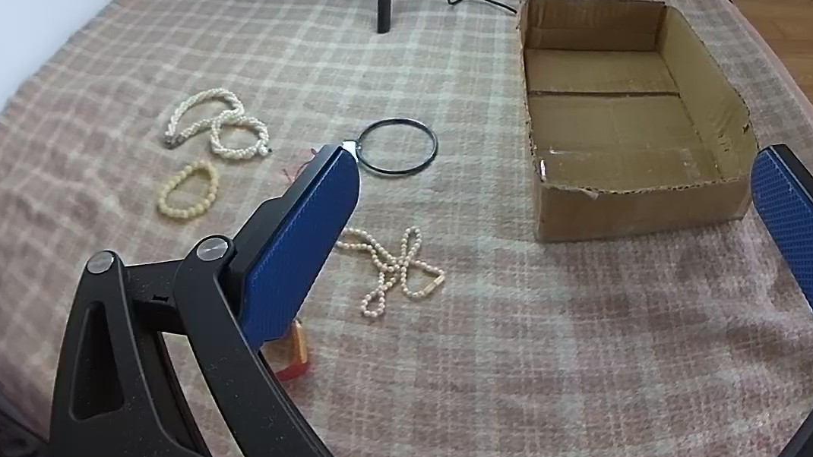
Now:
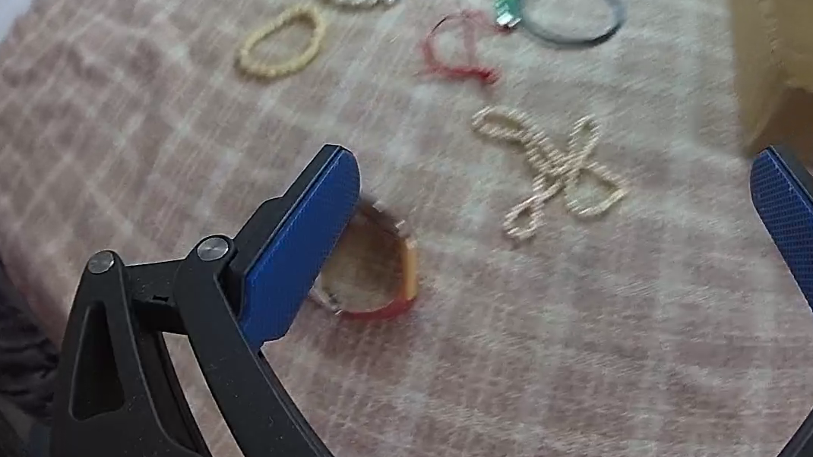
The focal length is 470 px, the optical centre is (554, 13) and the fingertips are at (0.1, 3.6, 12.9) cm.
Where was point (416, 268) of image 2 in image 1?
[305, 343]
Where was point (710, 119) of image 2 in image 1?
[509, 217]
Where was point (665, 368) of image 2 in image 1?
[492, 397]
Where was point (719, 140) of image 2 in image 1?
[518, 232]
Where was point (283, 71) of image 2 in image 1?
[193, 214]
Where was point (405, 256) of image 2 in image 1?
[297, 335]
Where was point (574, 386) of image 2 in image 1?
[427, 414]
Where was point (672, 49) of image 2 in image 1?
[477, 167]
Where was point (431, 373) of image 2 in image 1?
[327, 414]
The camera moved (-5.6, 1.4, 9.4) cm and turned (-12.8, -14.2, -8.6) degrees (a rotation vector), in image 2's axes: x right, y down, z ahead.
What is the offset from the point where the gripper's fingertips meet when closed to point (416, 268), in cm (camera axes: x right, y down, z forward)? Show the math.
Match in image 1: (305, 343)
Lens distortion: too large to triangulate
Depth ≈ 17.7 cm
Right of the camera ≈ -6.1 cm
Down from the camera ≈ 11.2 cm
Offset = (right, down, depth) − fingertips = (-6.1, 11.2, 17.7) − (0.1, 3.6, 12.9) = (-6.2, 7.6, 4.8) cm
Is that point where the fingertips would close? no
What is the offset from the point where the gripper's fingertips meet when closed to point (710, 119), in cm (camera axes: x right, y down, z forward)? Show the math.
Match in image 1: (509, 217)
Lens distortion: too large to triangulate
Depth ≈ 25.2 cm
Right of the camera ≈ 8.8 cm
Down from the camera ≈ 6.1 cm
Offset = (right, down, depth) − fingertips = (8.8, 6.1, 25.2) − (0.1, 3.6, 12.9) = (8.7, 2.5, 12.3) cm
Is that point where the fingertips would close? no
